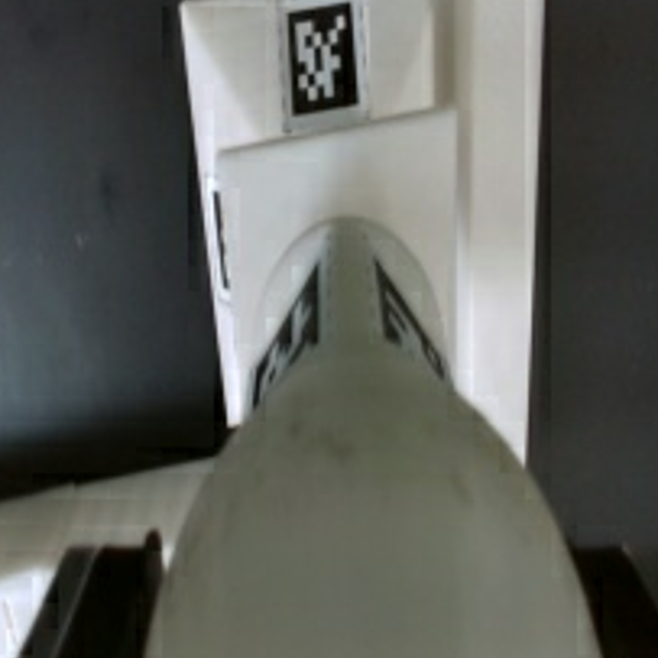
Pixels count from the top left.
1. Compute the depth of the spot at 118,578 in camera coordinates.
91mm
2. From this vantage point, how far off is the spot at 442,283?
128mm
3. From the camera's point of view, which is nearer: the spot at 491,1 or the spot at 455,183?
the spot at 455,183
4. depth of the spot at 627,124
186mm
